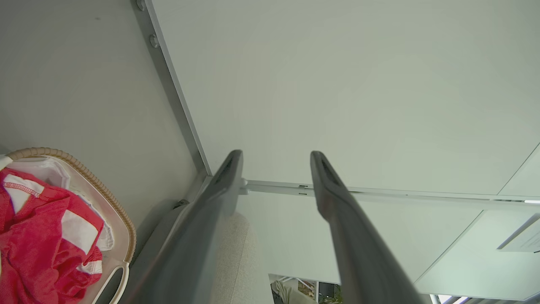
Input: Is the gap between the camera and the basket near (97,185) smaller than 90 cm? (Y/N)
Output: Y
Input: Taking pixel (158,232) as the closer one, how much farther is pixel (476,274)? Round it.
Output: 40 cm
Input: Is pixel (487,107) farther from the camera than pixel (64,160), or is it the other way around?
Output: Pixel (487,107)
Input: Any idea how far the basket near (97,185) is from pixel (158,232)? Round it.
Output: 39 cm
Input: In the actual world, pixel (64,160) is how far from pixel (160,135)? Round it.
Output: 45 cm
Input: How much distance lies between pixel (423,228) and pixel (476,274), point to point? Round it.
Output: 59 cm
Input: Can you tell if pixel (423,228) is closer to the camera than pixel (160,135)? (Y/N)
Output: N
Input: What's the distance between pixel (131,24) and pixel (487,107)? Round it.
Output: 108 cm
